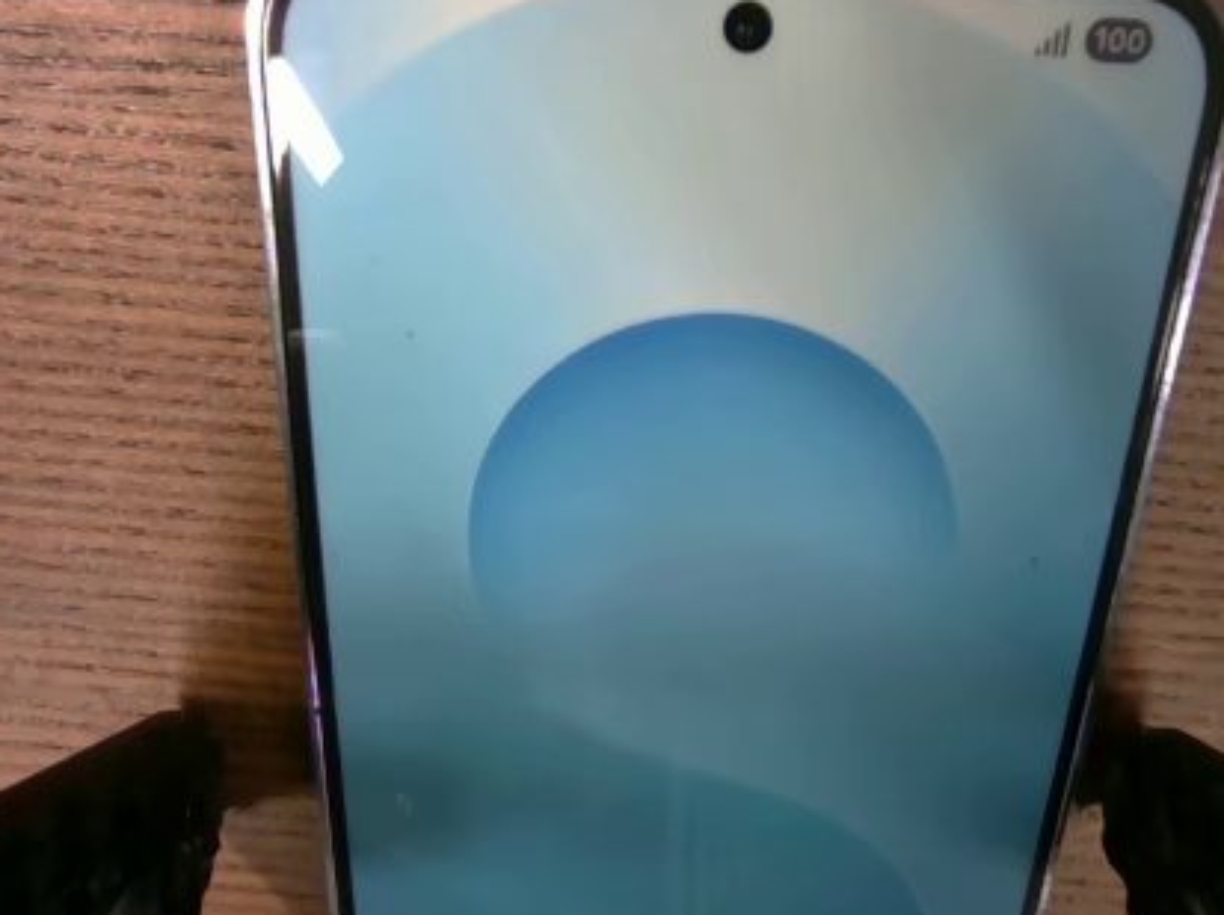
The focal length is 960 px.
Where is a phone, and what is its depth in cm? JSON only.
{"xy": [742, 208], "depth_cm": 7.8}
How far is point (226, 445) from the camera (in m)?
0.087
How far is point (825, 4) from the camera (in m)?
0.074
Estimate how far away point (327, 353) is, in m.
0.082
